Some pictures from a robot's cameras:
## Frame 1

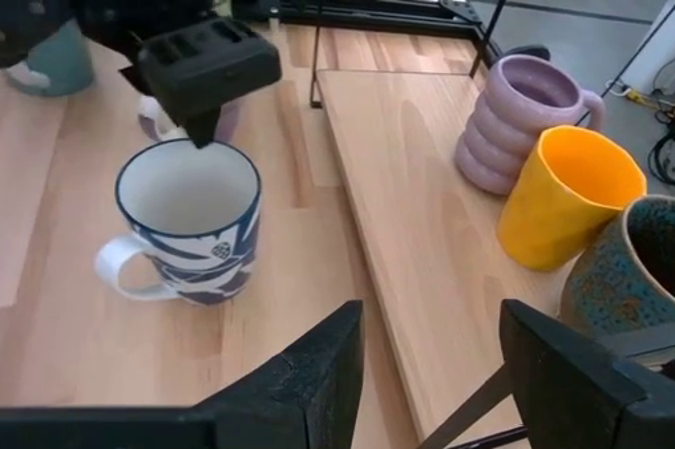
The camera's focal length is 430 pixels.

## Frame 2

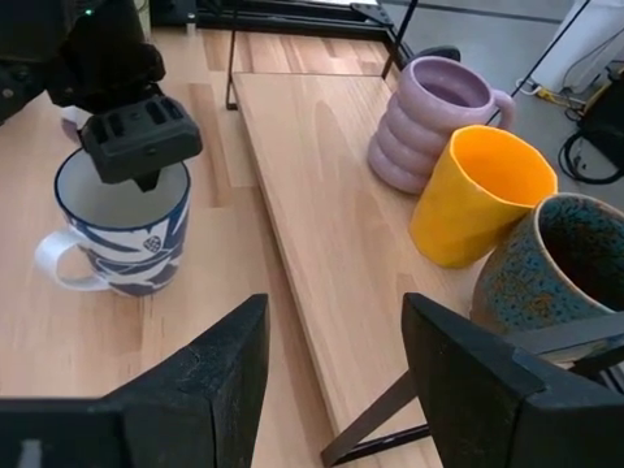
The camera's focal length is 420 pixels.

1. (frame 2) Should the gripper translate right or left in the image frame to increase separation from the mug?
right
